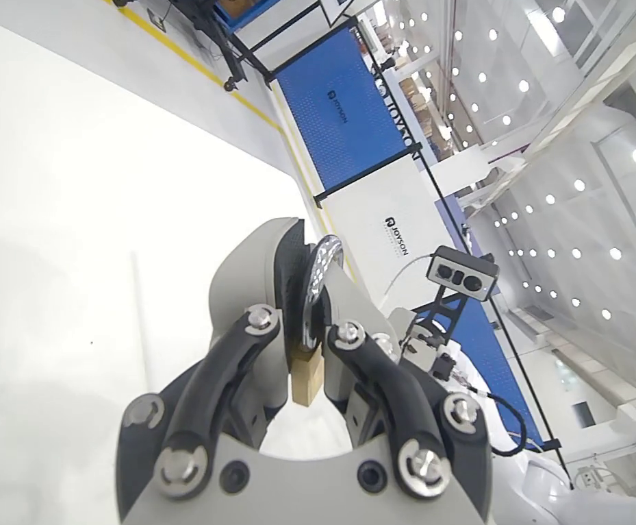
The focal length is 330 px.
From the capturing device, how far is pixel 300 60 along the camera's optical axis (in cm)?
340.6

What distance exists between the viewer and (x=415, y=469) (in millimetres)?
62

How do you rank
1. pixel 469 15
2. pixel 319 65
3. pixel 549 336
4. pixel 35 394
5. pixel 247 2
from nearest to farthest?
pixel 35 394 → pixel 247 2 → pixel 319 65 → pixel 469 15 → pixel 549 336

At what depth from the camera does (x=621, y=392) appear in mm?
5214

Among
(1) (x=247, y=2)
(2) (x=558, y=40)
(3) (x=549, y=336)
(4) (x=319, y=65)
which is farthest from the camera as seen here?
(3) (x=549, y=336)

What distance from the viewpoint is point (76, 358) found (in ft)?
0.698

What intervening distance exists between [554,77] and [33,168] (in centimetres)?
638.6

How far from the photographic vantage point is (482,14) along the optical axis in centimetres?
529.1

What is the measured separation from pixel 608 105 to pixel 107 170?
20.675ft

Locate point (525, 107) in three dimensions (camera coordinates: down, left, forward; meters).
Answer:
(-2.672, -3.602, 5.498)

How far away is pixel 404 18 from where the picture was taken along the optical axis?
588.4 centimetres

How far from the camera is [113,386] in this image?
22.9 cm

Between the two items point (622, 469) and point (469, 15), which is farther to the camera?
point (469, 15)

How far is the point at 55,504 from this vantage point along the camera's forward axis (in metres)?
0.173

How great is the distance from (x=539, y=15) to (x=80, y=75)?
639.1 centimetres

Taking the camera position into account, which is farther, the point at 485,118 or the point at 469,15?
the point at 485,118

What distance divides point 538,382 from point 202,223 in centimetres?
701.9

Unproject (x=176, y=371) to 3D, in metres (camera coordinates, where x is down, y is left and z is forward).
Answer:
(0.095, 0.123, 0.281)

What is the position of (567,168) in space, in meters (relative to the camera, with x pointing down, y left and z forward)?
(-1.586, -4.249, 5.429)

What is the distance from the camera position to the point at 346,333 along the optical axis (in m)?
0.096

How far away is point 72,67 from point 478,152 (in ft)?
22.521

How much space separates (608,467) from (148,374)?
23.559 ft

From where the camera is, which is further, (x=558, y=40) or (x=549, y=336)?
(x=549, y=336)
